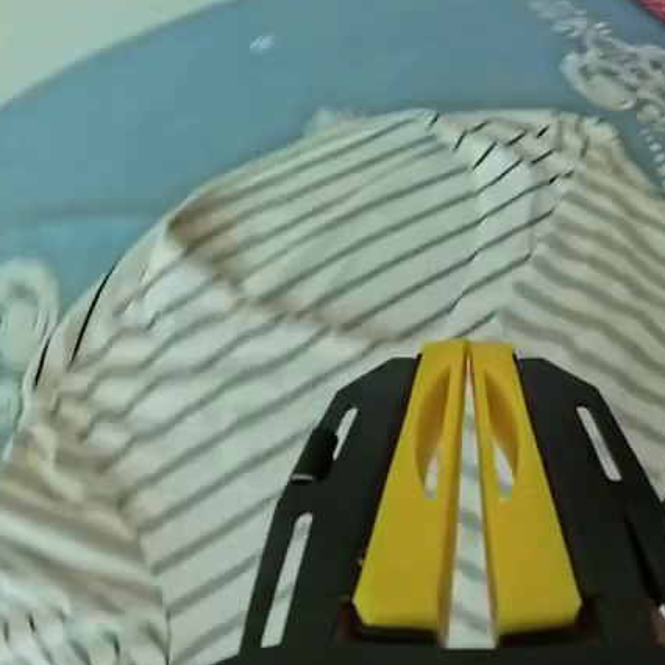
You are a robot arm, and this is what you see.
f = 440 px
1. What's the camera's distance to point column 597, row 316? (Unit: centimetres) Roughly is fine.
It's roughly 30 centimetres from the lens.
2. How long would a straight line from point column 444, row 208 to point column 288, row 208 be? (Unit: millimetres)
137 millimetres or so.
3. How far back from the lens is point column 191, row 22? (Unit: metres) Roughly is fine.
It's about 0.53 metres away.
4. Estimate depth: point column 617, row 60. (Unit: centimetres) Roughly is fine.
I'd say 47 centimetres.
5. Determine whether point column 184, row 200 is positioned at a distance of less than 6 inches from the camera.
No.
